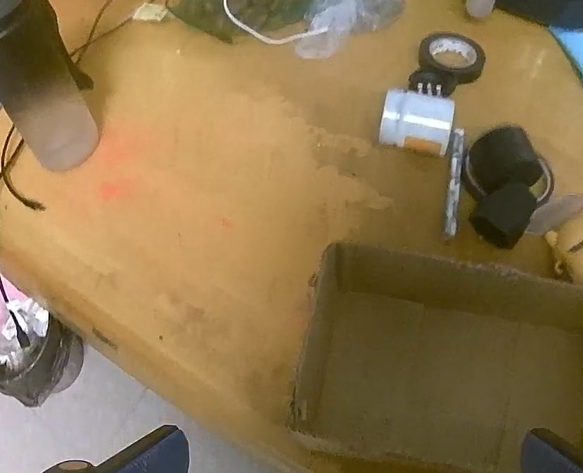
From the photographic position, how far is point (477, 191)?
0.441 meters

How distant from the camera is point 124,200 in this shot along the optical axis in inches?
18.77

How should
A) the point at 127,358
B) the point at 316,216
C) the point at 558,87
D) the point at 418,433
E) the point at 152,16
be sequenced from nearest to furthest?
the point at 418,433
the point at 127,358
the point at 316,216
the point at 558,87
the point at 152,16

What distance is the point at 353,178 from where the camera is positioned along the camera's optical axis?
0.468 metres

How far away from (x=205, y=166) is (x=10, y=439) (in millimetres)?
998

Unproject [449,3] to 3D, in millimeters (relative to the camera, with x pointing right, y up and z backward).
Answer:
(191, 306, -606)

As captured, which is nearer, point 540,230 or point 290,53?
point 540,230

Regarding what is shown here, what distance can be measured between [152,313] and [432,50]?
0.395 metres

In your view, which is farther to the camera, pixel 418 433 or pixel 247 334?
pixel 247 334

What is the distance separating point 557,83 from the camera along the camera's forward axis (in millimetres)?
526

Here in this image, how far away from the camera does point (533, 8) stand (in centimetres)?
56.3

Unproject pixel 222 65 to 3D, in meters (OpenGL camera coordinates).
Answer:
(-0.079, 0.192, -0.561)

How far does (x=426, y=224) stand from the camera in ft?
1.438

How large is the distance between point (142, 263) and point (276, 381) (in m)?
0.158

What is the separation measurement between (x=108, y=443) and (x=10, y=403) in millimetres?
298

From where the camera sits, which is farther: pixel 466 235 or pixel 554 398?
pixel 466 235

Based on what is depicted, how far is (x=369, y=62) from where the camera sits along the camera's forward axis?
1.797ft

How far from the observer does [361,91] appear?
525 millimetres

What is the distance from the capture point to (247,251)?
438 millimetres

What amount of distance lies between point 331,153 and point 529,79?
25.3cm

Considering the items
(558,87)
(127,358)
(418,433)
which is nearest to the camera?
(418,433)

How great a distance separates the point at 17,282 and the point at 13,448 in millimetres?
869

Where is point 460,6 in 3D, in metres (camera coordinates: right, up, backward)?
(0.204, 0.302, -0.602)
